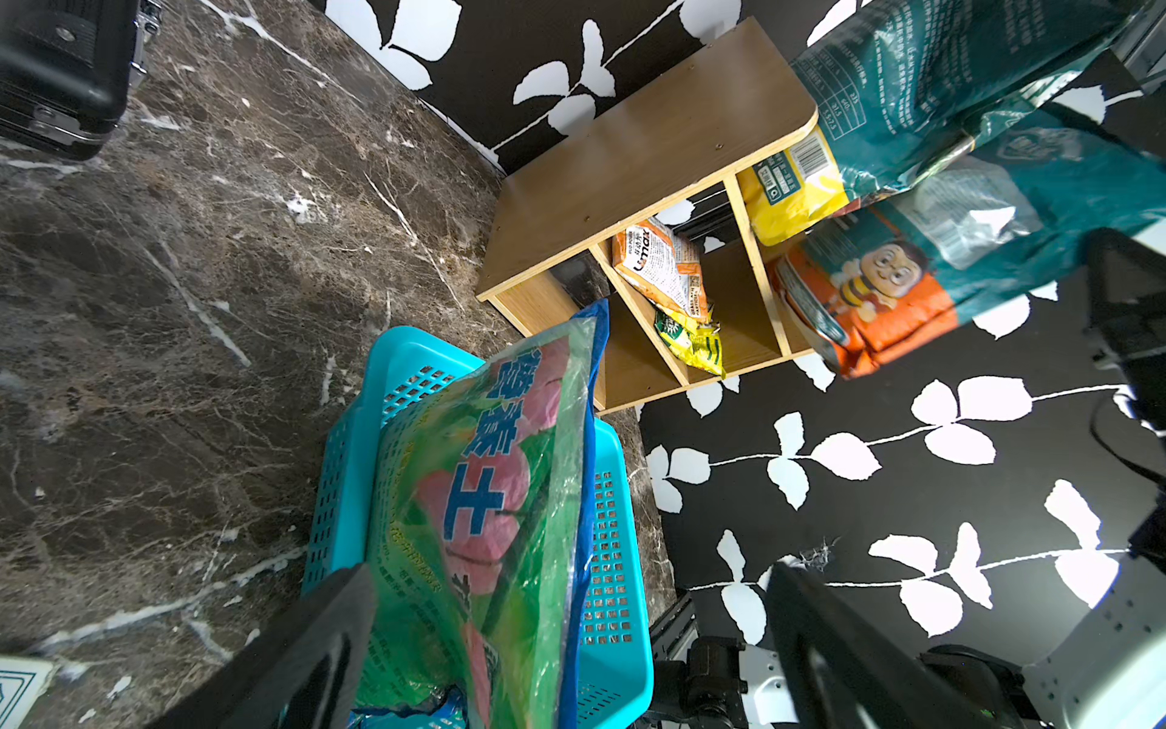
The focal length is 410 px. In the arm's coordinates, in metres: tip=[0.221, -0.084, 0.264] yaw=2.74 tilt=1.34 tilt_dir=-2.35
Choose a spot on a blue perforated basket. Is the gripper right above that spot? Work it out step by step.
Blue perforated basket: at (415, 362)
Going straight down, the gripper lands at: (148, 645)
Offset right in the image ≈ 0.038 m
Offset up in the image ≈ 0.146 m
Image right, in the arm's axes = (cos(yaw), sin(yaw)) = (cos(2.74), sin(2.74)) = (-0.920, 0.391)
Image up, in the arm's axes = (-sin(yaw), cos(yaw)) = (-0.391, -0.920)
Move = offset right × image right + offset up × image up = 0.038 × (-0.920, 0.391) + 0.146 × (-0.391, -0.920) = (-0.092, -0.119) m
Target = tip + move = (0.221, -0.084) + (-0.092, -0.119) = (0.129, -0.203) m
Distance to move = √((-0.092)² + (-0.119)²) = 0.150 m
Lined up (within 0.02 m)? 0.150 ≥ 0.02, so no
